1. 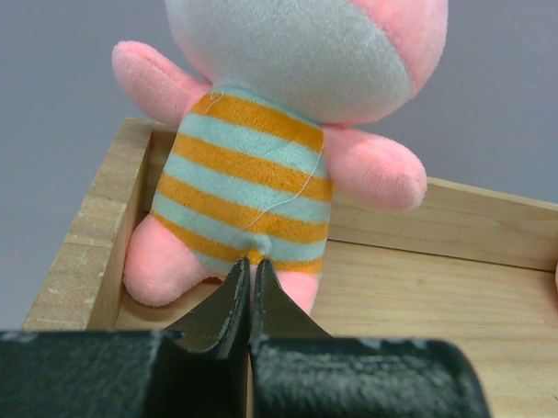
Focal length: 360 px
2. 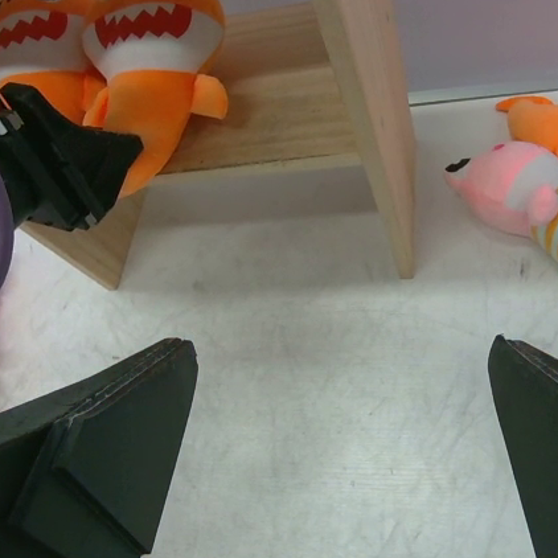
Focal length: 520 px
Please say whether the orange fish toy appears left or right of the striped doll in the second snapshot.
Left
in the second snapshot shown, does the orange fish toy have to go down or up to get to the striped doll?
Down
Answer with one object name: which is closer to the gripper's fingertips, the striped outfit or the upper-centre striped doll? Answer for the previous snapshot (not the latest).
The striped outfit
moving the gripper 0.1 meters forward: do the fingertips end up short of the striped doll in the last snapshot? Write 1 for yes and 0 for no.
1
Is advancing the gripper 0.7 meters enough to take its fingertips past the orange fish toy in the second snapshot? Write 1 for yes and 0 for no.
1
